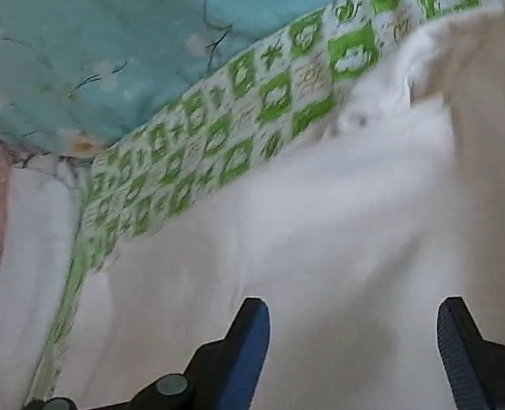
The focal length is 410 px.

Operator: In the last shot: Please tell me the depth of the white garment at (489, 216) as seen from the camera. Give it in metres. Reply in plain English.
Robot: Close to 0.154 metres.
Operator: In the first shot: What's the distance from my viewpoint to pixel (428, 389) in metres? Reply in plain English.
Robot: Pixel (428, 389) sits about 0.139 metres away.
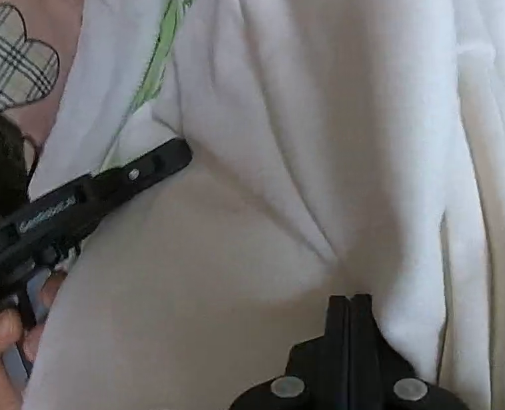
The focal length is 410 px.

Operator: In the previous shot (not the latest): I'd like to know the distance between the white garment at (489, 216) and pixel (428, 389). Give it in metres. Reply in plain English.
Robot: Best guess: 0.078 metres.
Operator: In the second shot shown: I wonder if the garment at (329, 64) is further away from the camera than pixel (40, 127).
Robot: no
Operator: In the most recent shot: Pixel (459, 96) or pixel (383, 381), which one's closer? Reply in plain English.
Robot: Pretty sure it's pixel (383, 381).
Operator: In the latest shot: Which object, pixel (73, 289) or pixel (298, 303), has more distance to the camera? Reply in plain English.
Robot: Pixel (73, 289), it's more distant.
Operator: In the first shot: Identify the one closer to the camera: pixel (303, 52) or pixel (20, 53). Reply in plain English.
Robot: That would be pixel (303, 52).
